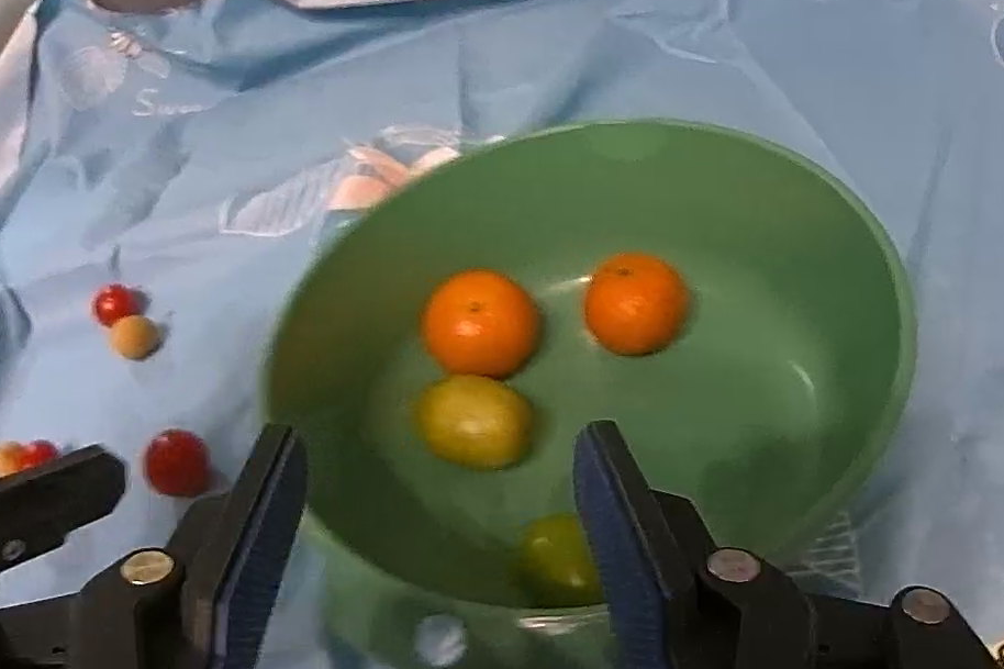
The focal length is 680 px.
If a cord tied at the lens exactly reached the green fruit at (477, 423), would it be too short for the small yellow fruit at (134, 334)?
Yes
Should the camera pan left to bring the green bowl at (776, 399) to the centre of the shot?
No
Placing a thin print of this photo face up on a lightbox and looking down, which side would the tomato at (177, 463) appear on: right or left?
Left
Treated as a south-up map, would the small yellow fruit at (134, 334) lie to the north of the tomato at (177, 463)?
No
